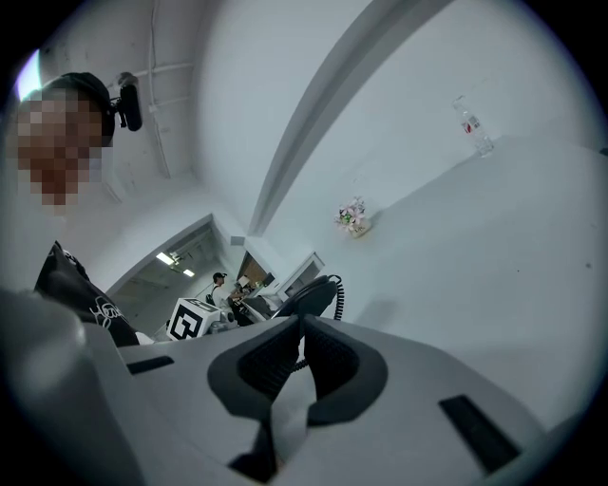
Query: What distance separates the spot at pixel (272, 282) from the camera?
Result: Its depth is about 1.59 meters.
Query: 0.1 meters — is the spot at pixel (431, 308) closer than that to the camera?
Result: no
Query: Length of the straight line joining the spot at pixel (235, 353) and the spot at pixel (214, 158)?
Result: Best guess: 1.85 meters.
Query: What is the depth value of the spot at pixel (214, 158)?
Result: Maybe 1.30 meters.
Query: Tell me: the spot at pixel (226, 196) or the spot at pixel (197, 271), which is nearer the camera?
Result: The spot at pixel (226, 196) is in front.
